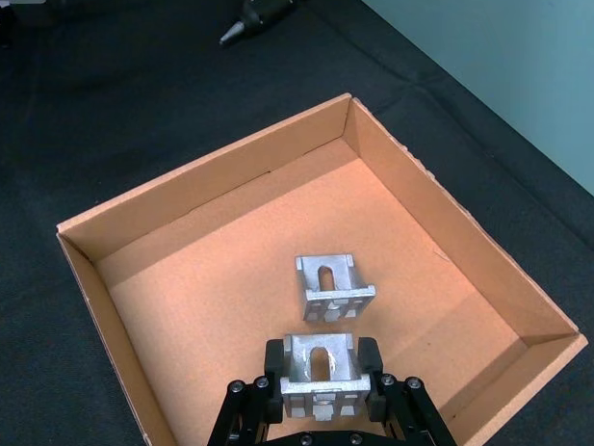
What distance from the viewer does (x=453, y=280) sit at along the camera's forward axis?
248 mm

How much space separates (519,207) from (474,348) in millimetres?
115

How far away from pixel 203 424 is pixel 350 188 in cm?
17.5

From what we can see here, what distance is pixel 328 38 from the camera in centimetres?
35.2

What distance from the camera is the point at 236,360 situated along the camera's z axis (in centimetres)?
21.3

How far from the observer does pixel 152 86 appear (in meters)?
0.308

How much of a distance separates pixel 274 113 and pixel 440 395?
0.230 m

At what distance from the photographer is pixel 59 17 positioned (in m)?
0.336

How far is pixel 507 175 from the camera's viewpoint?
0.290 metres

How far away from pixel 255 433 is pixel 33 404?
14.9cm

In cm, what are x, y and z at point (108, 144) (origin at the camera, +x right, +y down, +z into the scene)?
(-13.9, -5.8, 27.7)

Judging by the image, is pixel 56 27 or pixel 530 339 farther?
pixel 56 27

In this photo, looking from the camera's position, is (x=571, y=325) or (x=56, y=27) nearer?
(x=571, y=325)

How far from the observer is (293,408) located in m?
0.144

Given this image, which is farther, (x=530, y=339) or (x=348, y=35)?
(x=348, y=35)

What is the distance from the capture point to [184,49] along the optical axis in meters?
0.331

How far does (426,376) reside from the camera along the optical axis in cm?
21.7

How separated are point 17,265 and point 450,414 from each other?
0.877ft

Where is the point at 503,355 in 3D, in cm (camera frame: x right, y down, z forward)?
(12.4, 8.0, 22.7)

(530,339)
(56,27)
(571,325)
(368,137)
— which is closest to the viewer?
(571,325)

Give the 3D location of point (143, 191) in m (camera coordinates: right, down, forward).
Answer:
(-0.088, -0.018, 0.216)

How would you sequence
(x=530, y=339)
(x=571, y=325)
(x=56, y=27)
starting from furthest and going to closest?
1. (x=56, y=27)
2. (x=530, y=339)
3. (x=571, y=325)

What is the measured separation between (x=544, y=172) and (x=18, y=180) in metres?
0.385
